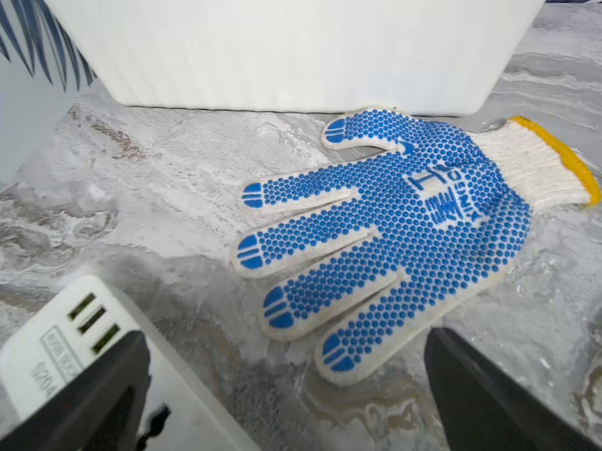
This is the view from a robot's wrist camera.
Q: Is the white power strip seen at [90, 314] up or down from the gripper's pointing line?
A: Down
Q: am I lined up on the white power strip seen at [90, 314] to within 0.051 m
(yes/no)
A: No
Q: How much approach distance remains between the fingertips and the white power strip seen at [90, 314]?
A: Approximately 1.3 in
